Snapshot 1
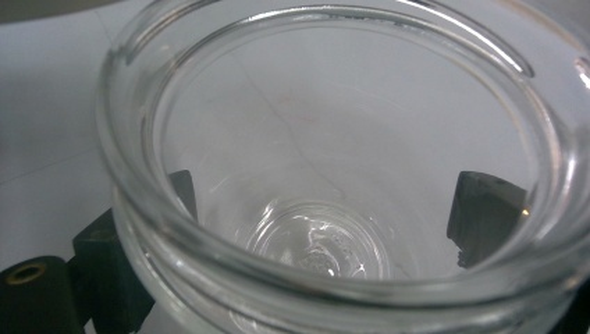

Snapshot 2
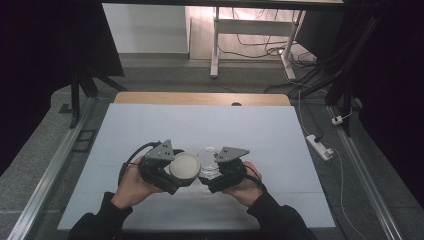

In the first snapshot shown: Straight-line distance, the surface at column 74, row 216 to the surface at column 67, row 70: 173 millimetres.
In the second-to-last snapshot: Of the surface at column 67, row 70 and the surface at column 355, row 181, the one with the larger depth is the surface at column 67, row 70.
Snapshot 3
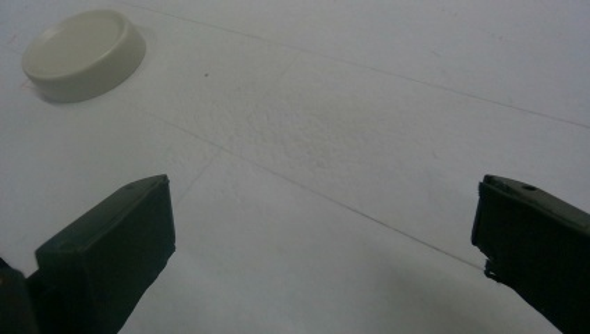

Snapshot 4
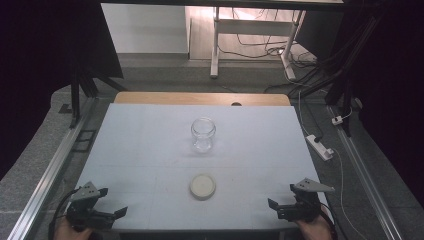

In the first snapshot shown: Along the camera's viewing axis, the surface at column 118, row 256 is 61 millimetres out.
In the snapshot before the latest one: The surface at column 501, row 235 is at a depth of 78 millimetres.
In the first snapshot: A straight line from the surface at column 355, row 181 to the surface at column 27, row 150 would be 249 millimetres long.
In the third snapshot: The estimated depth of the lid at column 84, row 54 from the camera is 212 millimetres.
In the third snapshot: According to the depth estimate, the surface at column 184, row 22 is 252 millimetres from the camera.
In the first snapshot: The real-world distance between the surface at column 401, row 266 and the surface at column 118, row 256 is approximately 168 millimetres.
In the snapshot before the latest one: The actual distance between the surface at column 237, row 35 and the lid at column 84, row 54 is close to 109 millimetres.
